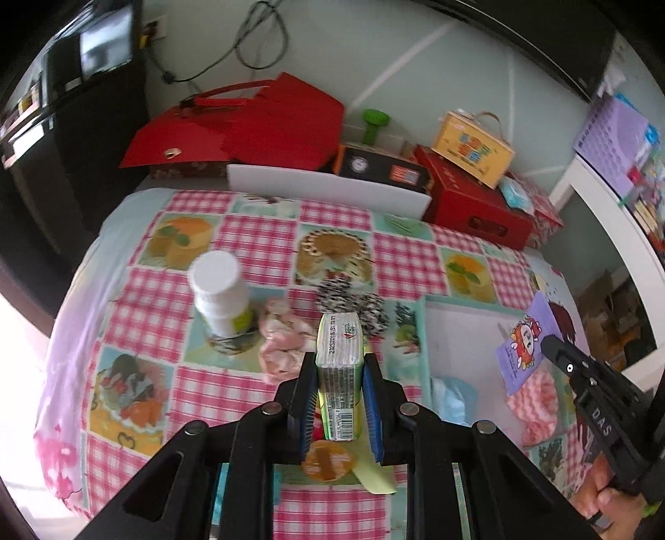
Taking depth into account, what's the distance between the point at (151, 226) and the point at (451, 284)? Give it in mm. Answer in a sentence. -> Taking depth into account, the point at (151, 226) and the point at (451, 284) are 504 millimeters apart.
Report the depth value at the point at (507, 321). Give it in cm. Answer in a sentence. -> The point at (507, 321) lies at roughly 36.3 centimeters from the camera.
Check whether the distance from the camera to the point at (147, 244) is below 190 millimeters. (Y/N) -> N.
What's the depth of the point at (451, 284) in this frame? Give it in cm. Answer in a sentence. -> From where the picture was taken, the point at (451, 284) is about 38.6 centimeters away.
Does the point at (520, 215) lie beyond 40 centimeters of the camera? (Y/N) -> Y.
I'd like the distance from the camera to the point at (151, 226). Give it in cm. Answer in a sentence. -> In camera coordinates, the point at (151, 226) has a depth of 32.9 centimeters.
